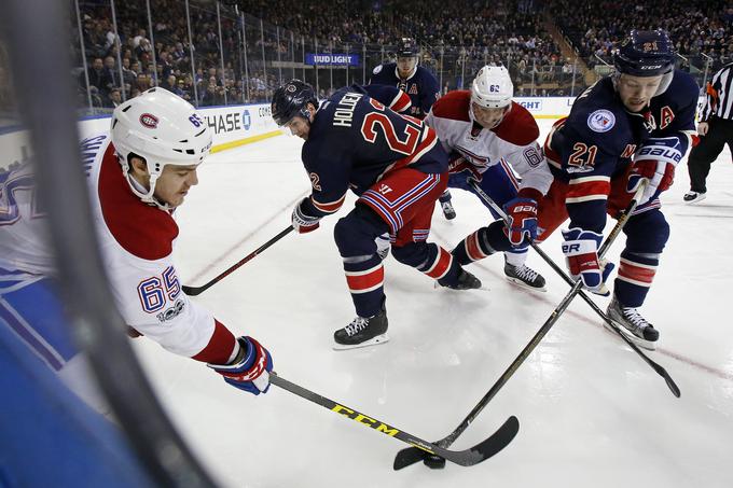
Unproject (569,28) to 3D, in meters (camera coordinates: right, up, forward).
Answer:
(6.93, 7.35, 16.55)

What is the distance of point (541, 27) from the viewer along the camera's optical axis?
16.6 metres

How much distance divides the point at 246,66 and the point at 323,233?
622 cm

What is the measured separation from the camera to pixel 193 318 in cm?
118

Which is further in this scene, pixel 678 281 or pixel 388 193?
pixel 678 281

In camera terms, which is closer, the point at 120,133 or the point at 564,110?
the point at 120,133

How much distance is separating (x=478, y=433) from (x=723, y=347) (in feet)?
3.85

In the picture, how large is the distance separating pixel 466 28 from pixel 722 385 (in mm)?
17523

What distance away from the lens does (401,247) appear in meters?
2.23

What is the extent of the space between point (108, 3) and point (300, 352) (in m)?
5.23

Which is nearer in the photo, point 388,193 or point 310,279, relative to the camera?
point 388,193

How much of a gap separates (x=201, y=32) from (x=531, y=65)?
24.8 ft

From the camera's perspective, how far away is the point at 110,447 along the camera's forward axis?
0.27 metres

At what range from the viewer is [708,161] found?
3.97m

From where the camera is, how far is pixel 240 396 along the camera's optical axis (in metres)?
1.59

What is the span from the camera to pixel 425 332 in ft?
6.71

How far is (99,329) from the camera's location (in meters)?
0.21

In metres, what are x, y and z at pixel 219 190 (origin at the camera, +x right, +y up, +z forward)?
(-1.36, 0.50, 4.47)

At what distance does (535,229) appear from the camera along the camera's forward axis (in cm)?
208

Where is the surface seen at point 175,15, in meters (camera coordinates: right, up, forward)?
(-2.59, 3.10, 6.57)

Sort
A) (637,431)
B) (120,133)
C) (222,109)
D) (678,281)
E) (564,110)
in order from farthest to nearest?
(564,110) → (222,109) → (678,281) → (637,431) → (120,133)

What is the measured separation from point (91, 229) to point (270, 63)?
33.1 feet

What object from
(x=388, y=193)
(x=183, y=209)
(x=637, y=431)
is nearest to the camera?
(x=637, y=431)
